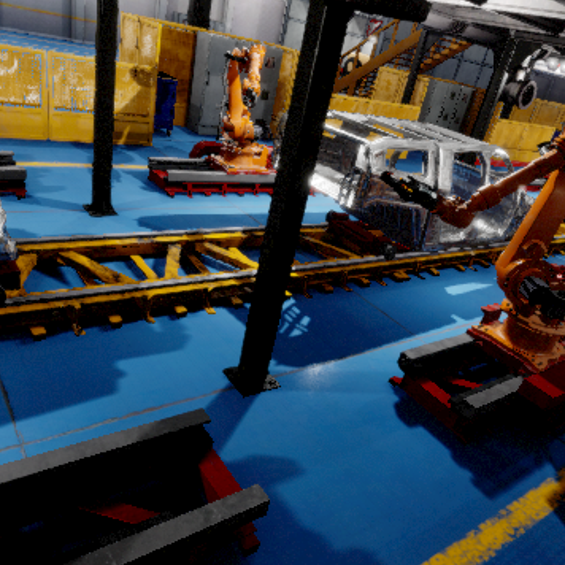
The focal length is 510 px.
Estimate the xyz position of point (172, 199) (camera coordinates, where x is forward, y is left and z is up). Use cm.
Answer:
(805, 173, 129)

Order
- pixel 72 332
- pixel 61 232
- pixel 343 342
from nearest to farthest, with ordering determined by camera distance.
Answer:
pixel 72 332 < pixel 343 342 < pixel 61 232

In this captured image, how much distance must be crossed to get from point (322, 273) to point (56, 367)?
3.38 meters

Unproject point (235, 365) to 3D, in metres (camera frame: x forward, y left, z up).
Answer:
(4.48, 0.41, -0.75)

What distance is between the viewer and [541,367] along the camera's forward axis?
4.58 m

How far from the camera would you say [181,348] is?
456 cm

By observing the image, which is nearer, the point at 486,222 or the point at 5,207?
the point at 5,207

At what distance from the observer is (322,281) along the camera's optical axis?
6.25 metres

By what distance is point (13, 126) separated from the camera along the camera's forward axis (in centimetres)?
914

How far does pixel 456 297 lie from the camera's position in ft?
22.5

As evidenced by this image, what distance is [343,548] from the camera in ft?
9.96

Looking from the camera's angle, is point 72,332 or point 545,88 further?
point 545,88

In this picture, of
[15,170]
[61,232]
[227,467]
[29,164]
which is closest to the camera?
[227,467]

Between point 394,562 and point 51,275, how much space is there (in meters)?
4.18

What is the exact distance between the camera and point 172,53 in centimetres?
1214

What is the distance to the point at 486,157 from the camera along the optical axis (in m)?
6.91

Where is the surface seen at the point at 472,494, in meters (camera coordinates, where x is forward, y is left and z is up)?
(3.65, -1.40, -1.56)

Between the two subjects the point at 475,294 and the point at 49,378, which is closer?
the point at 49,378

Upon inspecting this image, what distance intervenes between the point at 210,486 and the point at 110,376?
4.77 feet

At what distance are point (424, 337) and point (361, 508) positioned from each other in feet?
8.92

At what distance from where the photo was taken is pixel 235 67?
8446 millimetres

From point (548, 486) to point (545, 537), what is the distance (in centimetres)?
56

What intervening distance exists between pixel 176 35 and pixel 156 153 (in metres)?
3.56
